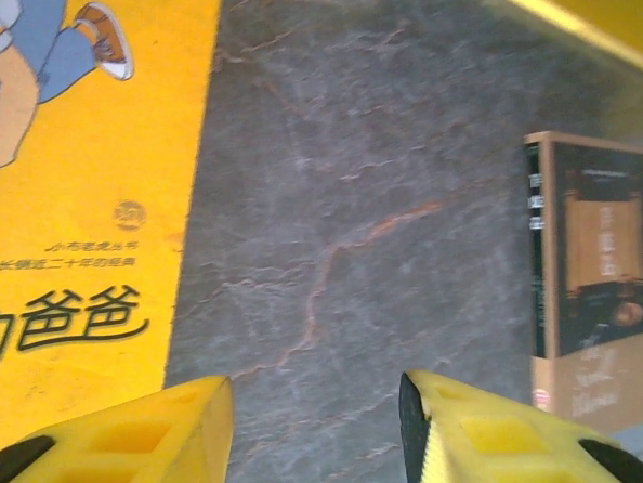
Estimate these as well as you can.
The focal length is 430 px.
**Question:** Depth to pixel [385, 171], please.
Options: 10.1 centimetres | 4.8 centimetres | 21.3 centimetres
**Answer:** 21.3 centimetres

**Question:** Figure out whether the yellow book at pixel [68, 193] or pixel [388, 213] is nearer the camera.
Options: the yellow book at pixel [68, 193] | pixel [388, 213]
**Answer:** the yellow book at pixel [68, 193]

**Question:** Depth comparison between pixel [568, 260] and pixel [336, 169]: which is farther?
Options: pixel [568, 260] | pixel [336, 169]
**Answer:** pixel [568, 260]

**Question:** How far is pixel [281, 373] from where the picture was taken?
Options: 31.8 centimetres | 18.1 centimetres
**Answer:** 18.1 centimetres

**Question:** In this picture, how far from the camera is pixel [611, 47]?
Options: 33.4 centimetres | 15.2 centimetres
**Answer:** 33.4 centimetres

